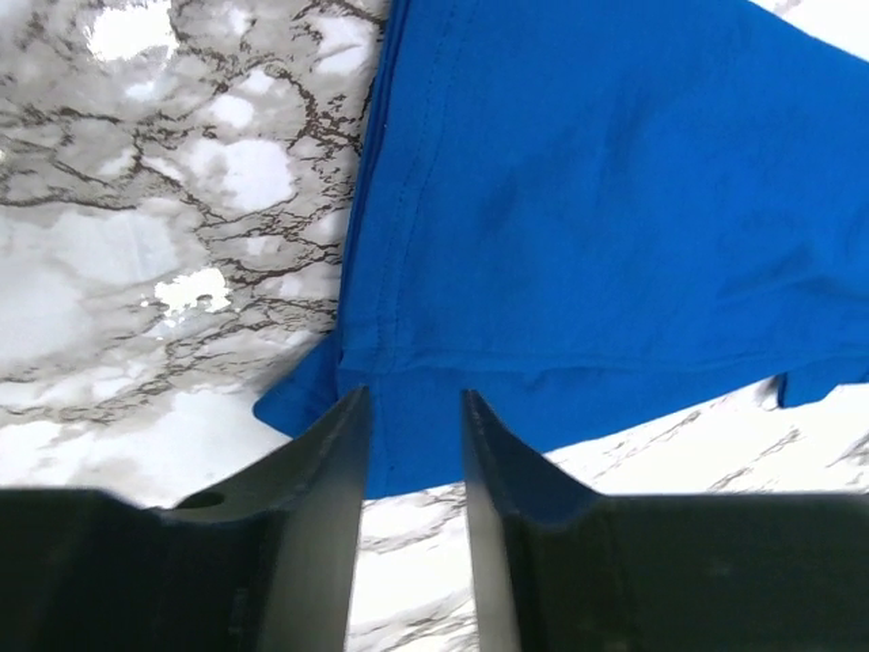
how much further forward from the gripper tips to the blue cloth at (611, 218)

It's 2.7 inches.

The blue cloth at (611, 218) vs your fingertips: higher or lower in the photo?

In the photo, the blue cloth at (611, 218) appears higher than the fingertips.

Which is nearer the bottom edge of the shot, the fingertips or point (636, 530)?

Point (636, 530) is nearer the bottom of the shot than the fingertips.

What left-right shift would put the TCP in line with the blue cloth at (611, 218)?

Roughly 2.7 inches to the right.

